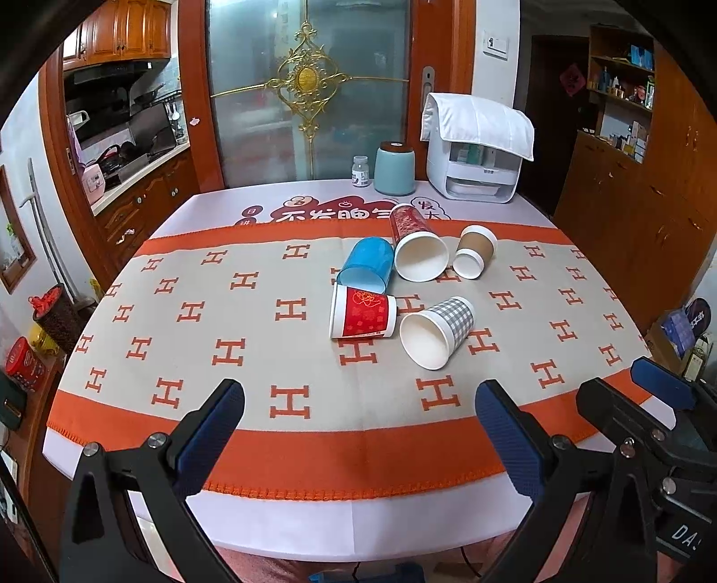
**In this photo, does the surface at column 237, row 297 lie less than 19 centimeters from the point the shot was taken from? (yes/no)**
No.

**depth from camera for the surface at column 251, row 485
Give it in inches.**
8.8 inches.

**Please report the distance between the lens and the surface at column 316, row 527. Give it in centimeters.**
19.8 centimeters.

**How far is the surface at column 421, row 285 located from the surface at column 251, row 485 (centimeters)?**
37.3 centimeters.

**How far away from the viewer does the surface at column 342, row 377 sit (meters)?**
0.322 meters.

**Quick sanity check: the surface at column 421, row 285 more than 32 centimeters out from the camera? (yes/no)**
Yes.

